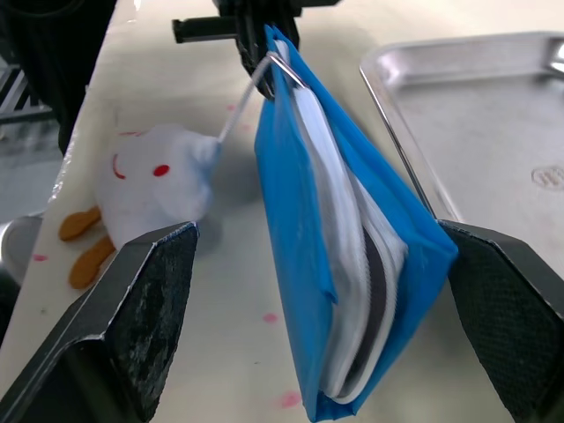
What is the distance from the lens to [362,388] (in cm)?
8.7

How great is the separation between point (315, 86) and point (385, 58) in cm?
18.7

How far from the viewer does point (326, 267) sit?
7.9 centimetres

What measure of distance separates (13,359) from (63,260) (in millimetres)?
51

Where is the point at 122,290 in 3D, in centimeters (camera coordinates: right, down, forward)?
(-2.8, 1.4, 6.1)

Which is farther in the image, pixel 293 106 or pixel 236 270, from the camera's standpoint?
pixel 236 270

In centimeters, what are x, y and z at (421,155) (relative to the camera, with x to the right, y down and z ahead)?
(8.7, -3.3, 21.3)

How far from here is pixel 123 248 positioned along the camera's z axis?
2.85 inches

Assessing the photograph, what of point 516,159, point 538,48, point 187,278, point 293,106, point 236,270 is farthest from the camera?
point 538,48

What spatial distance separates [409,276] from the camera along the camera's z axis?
7.6cm

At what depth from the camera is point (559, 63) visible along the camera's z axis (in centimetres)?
28.4

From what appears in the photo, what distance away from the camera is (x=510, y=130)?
24.0cm

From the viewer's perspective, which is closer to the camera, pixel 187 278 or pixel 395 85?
pixel 187 278

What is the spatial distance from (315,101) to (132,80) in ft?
0.844

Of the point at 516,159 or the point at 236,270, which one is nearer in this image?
the point at 236,270

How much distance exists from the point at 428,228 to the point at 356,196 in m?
0.021

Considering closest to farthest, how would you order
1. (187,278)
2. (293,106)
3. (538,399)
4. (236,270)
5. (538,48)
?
(538,399) → (187,278) → (293,106) → (236,270) → (538,48)

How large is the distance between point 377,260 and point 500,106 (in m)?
0.250

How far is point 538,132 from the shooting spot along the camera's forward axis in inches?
9.39

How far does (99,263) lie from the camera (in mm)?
181

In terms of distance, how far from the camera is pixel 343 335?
8.0 cm

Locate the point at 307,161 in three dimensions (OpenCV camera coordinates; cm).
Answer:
(0.8, -1.4, 10.2)

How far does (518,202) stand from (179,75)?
0.282 m
